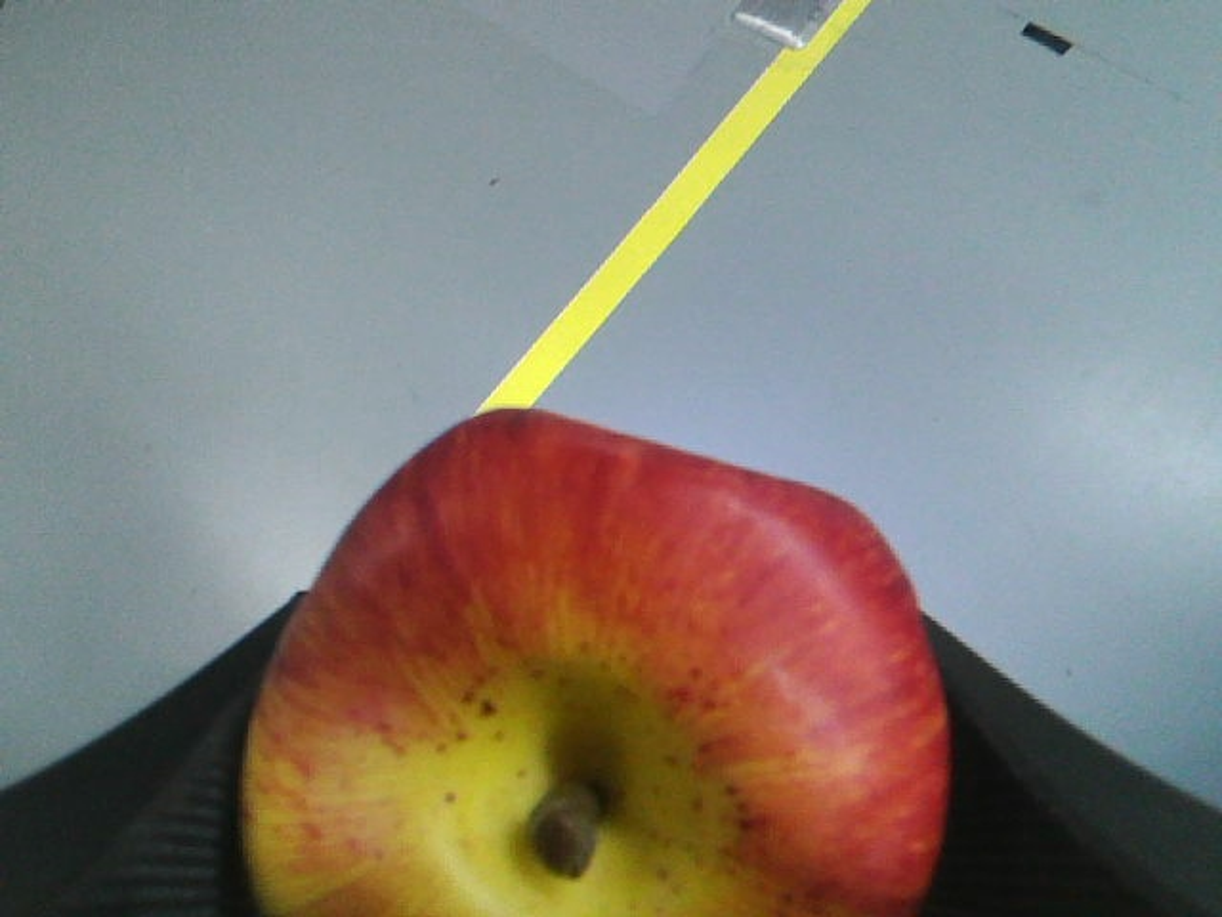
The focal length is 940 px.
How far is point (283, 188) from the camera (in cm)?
135.9
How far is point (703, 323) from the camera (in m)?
1.22
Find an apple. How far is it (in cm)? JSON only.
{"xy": [596, 673], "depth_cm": 8.2}
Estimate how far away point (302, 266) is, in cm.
134.2
